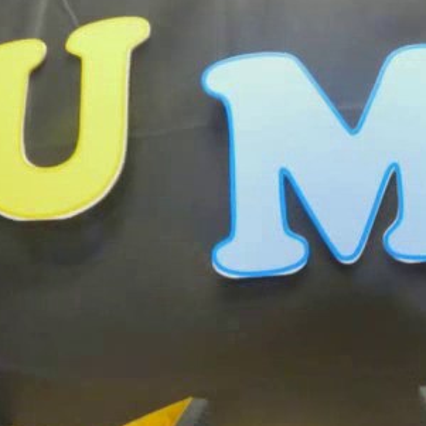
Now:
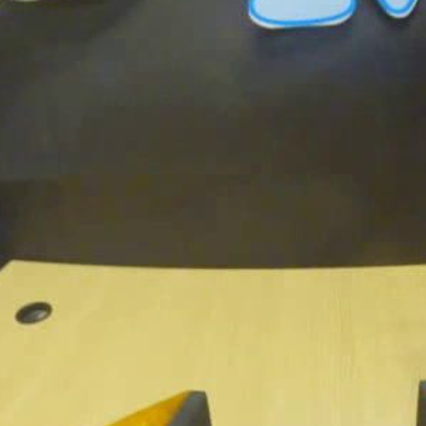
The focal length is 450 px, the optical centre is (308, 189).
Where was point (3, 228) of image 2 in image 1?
[3, 401]
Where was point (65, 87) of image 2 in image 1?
[54, 302]
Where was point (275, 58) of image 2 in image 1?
[240, 300]
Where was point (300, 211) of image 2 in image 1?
[271, 421]
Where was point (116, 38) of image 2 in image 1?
[97, 266]
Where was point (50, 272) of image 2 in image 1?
out of view
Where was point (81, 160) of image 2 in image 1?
[71, 367]
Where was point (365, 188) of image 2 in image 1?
[329, 402]
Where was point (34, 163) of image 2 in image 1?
[28, 362]
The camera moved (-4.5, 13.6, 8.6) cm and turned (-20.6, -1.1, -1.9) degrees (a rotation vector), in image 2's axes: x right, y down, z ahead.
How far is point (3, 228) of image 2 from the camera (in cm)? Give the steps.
Match in image 1: (3, 401)
Lens distortion: too large to triangulate
Depth ≈ 70.2 cm
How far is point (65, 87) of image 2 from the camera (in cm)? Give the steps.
Match in image 1: (54, 302)
Lens distortion: too large to triangulate
Depth ≈ 60.2 cm
